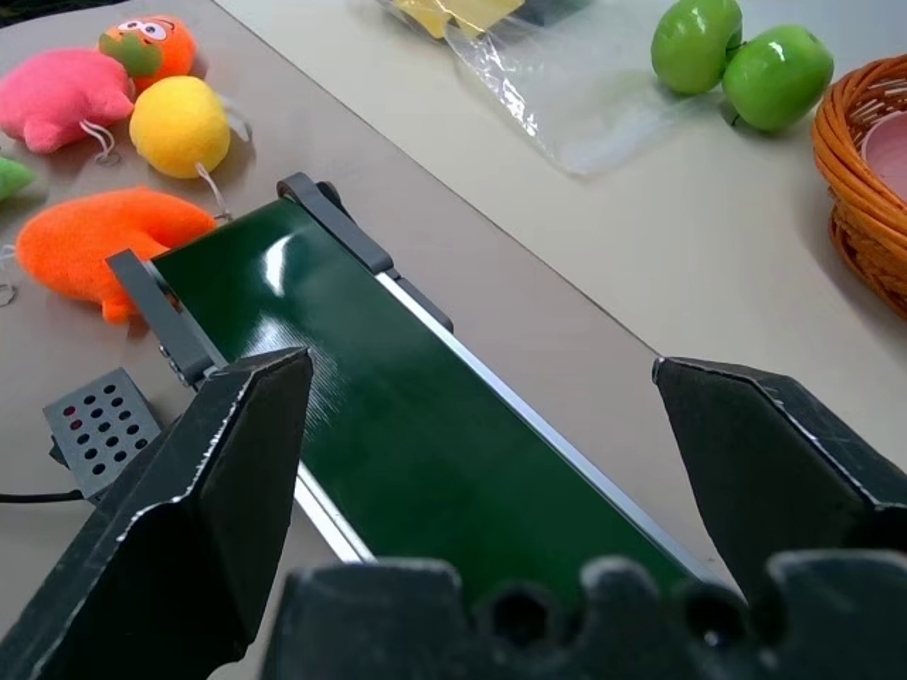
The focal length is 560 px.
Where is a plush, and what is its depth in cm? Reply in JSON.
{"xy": [64, 247], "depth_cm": 31.4}
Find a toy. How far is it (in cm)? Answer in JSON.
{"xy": [156, 46], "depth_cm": 45.8}
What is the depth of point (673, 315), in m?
0.338
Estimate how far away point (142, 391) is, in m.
0.302
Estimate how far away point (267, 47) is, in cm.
54.6
